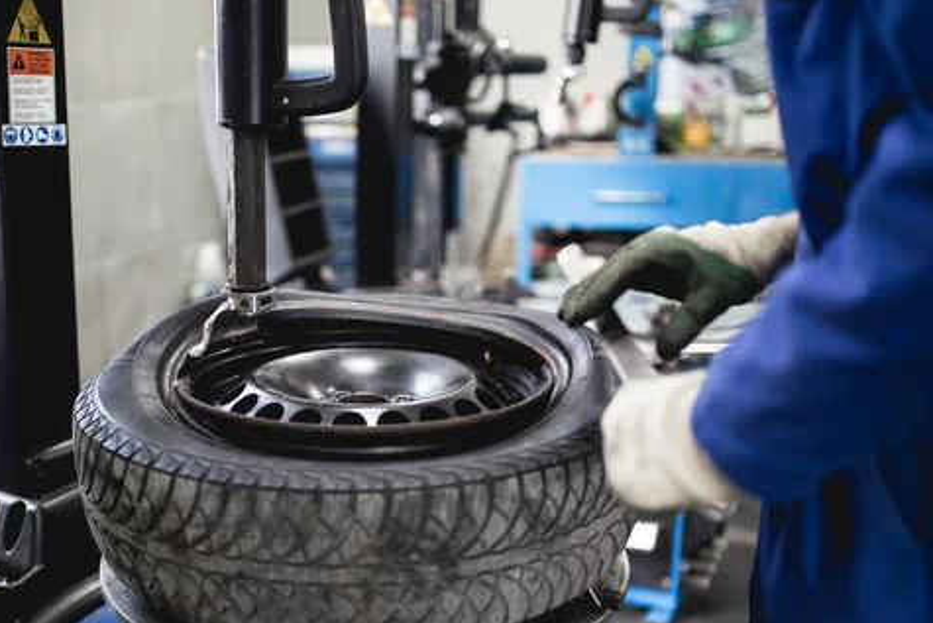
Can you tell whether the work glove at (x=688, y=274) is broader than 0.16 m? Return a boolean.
False
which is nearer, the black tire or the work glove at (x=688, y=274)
The black tire
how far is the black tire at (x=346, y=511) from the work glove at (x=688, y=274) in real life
~0.50 m
